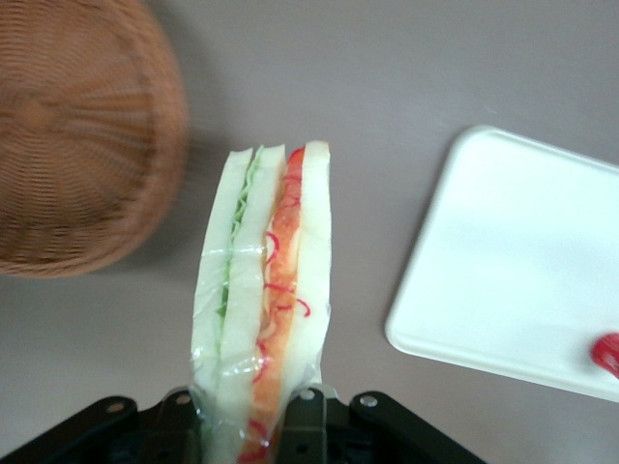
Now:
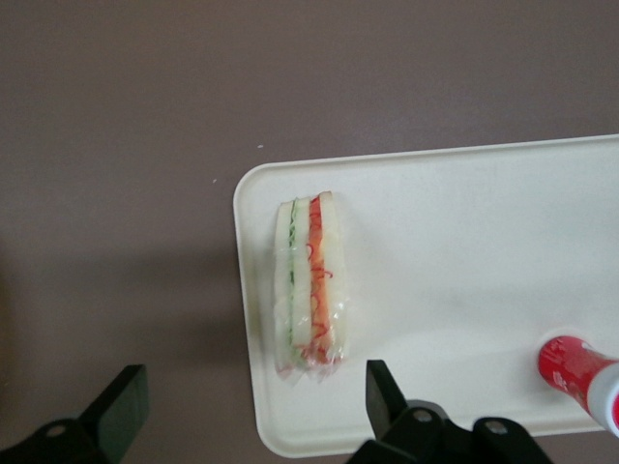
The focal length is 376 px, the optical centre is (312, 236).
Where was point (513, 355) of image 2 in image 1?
[581, 334]
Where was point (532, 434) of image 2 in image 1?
[562, 388]
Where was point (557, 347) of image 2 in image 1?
[618, 340]
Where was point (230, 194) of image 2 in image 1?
[450, 138]
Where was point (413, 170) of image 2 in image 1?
[593, 176]
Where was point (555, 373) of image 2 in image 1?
[610, 356]
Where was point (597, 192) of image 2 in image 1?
out of view
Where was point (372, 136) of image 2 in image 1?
[579, 137]
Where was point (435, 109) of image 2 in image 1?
out of view
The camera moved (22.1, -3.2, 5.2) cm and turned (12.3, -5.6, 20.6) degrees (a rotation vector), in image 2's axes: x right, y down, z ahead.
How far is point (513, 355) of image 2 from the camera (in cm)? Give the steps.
In image 1: (581, 334)
Lens distortion: small
Corrected for the turn = (581, 334) rotated by (-12.3, 5.6, -20.6) degrees = (694, 310)
Parallax in x = 694 - 513 = 181 px
Pixels from centre = 694 - 312 = 382 px
Depth = (focal length × move right - pixels from centre × move ahead) / parallax = (376 × 22.1 - 382 × 5.2) / 181 = (8309.6 - 1986.4) / 181 = 6323.2 / 181 = 34.9 cm
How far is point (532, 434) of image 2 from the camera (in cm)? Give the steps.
In image 1: (562, 388)
Lens distortion: small
Corrected for the turn = (562, 388) rotated by (-12.3, 5.6, -20.6) degrees = (708, 379)
Parallax in x = 708 - 532 = 176 px
Pixels from centre = 708 - 312 = 396 px
Depth = (focal length × move right - pixels from centre × move ahead) / parallax = (376 × 22.1 - 396 × 5.2) / 176 = (8309.6 - 2059.2) / 176 = 6250.4 / 176 = 35.5 cm
